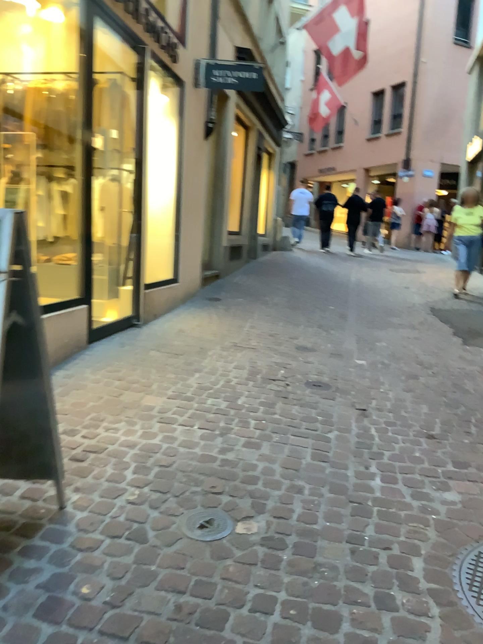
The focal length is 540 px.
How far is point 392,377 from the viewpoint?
3928 mm

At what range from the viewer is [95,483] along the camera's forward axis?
229 cm

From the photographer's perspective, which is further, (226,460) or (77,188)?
(77,188)

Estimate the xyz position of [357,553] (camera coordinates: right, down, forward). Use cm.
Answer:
(42, 86, 194)

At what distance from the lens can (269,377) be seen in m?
3.75

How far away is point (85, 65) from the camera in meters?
3.80

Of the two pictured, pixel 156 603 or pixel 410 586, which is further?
pixel 410 586

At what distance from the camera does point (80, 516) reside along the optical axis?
6.77ft

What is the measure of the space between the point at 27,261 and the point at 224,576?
1220 mm

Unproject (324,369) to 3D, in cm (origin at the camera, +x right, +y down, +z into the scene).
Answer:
(63, 41, 403)

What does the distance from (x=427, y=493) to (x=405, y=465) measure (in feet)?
0.82

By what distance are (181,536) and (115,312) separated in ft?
9.66

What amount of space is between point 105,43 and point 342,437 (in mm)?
3513

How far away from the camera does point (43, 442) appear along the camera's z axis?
196 cm

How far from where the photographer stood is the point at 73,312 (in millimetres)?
3809

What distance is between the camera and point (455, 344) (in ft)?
16.0

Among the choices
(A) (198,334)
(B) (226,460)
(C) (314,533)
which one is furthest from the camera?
(A) (198,334)

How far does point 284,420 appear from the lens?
3.08m

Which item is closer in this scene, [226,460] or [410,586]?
[410,586]

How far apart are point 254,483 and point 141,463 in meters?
0.53

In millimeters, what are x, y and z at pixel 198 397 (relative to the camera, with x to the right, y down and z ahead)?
(-257, 507, 3303)

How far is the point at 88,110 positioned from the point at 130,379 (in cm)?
197

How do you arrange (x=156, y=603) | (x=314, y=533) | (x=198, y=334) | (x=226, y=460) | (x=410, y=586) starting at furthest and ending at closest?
(x=198, y=334)
(x=226, y=460)
(x=314, y=533)
(x=410, y=586)
(x=156, y=603)
